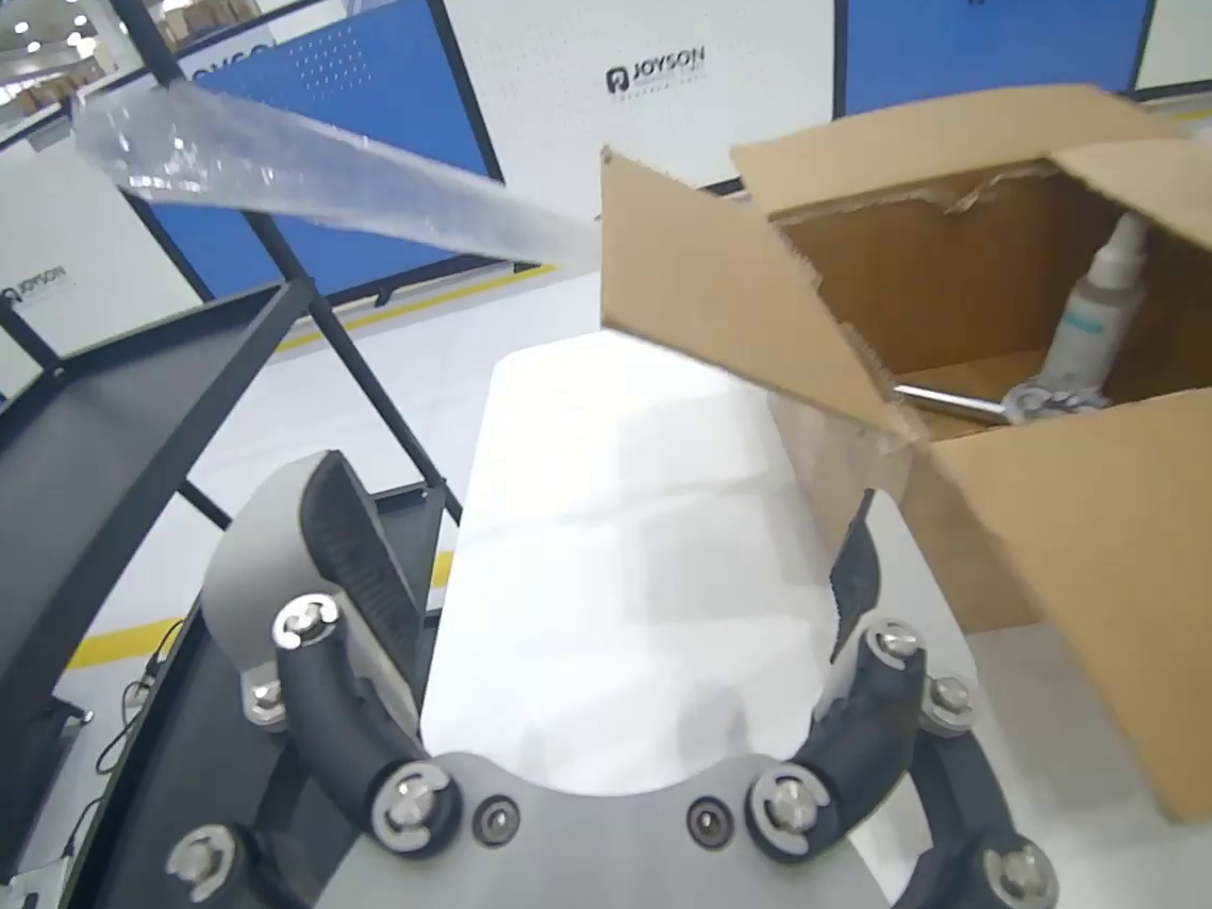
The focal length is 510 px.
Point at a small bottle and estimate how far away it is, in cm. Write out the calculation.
Location: (1099, 310)
Endpoints: (1070, 292), (1132, 319)
Size in the image = sqrt((1132 - 1070)^2 + (319 - 292)^2) = 68 px
Real size ≈ 4.0 cm
Distance from the camera = focal length * real size / size in the image = 510 * 4.0 / 68 = 30.0 cm
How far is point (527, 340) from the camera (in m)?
1.928
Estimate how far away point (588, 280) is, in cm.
215.2
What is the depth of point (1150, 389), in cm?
35.1
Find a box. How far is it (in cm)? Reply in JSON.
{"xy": [915, 243], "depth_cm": 35.3}
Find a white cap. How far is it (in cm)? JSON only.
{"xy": [1118, 263], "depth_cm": 28.3}
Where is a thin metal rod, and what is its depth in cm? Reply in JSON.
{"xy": [205, 505], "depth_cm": 77.9}
